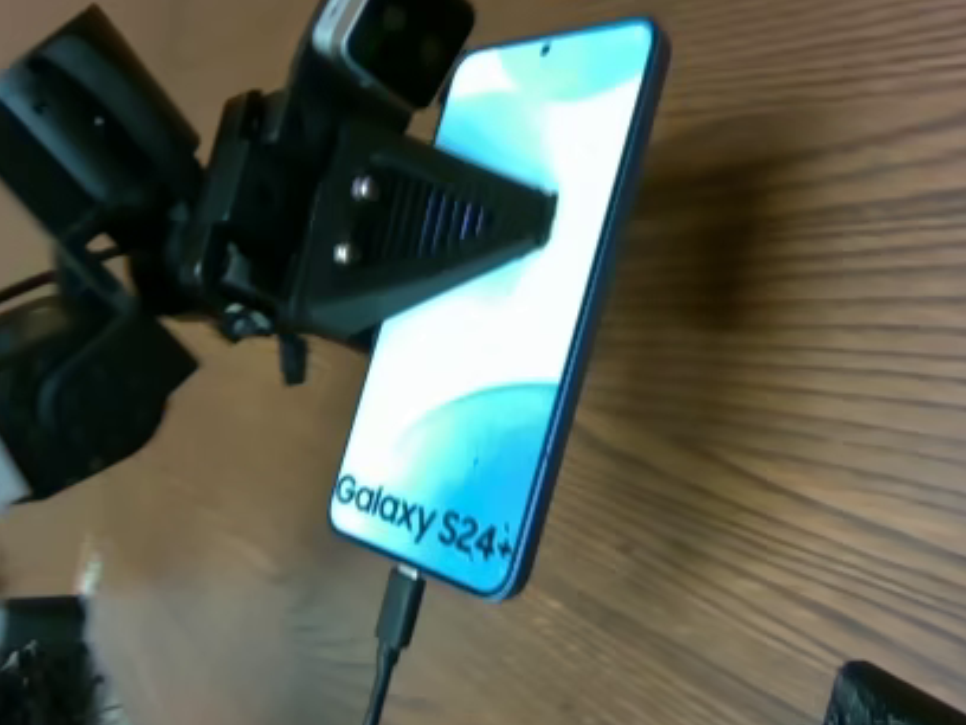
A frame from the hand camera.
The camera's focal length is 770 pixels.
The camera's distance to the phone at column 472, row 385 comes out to 21.3 cm.
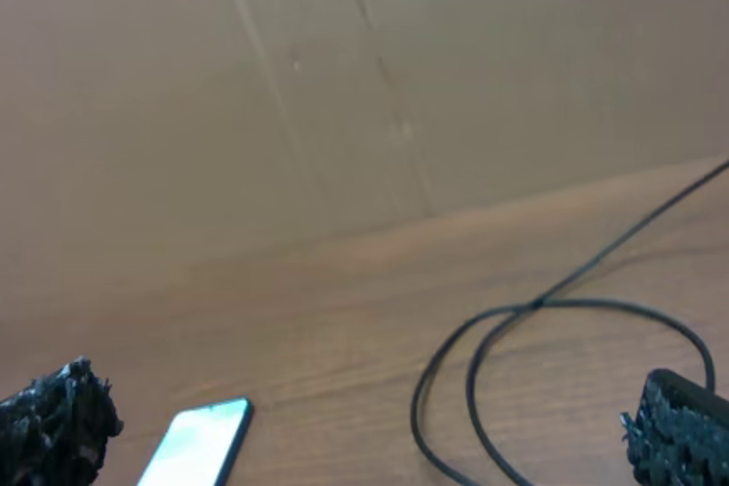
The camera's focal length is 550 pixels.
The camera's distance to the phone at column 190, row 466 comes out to 40.1 cm.
